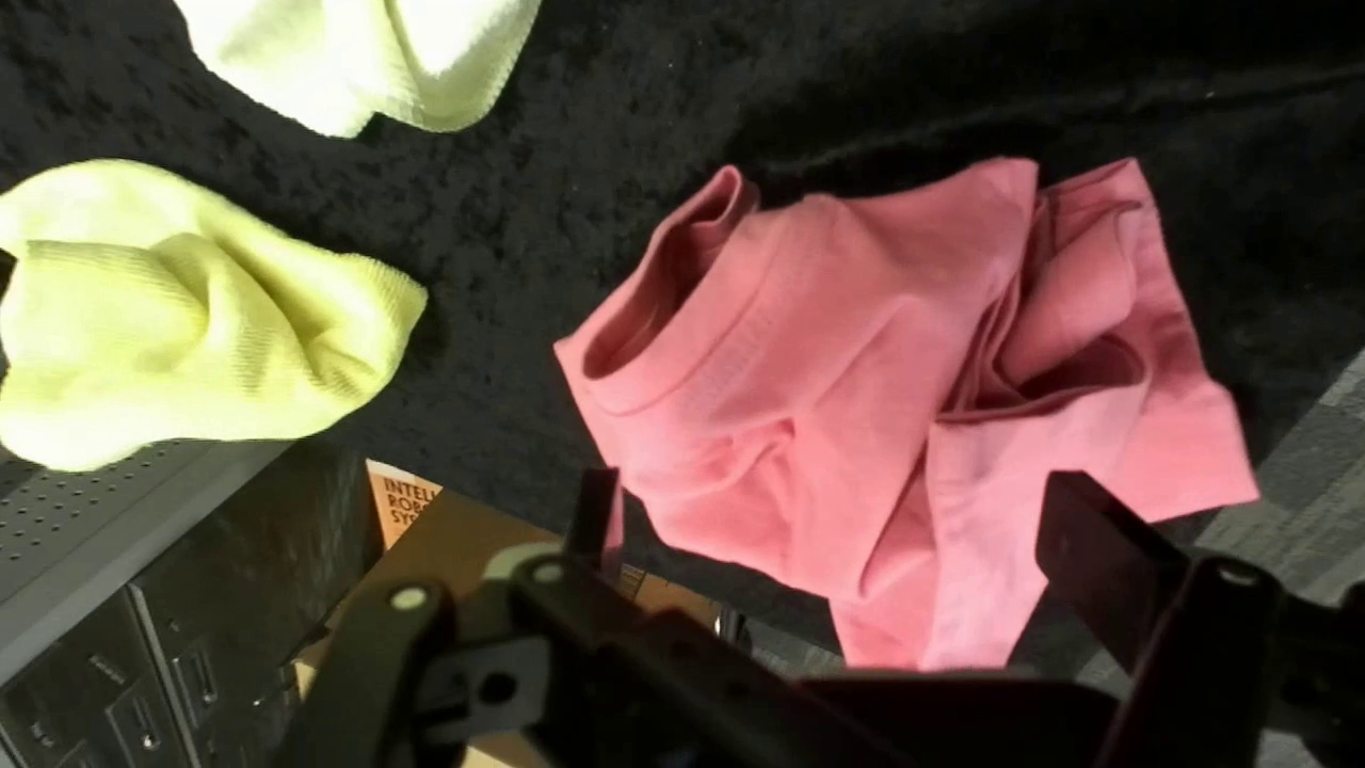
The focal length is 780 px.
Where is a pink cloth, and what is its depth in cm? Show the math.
Position in the image: (774, 422)
Opposite edges: (669, 543), (1158, 222)
Size in the image = √((1158 − 669)² + (543 − 222)²) = 585 px
Real size ≈ 16.2 cm
Distance from the camera = focal length × real size ÷ size in the image = 780 × 16.2 ÷ 585 = 21.6 cm
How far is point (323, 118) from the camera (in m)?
0.26
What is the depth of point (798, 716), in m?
0.08
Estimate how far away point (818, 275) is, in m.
0.19
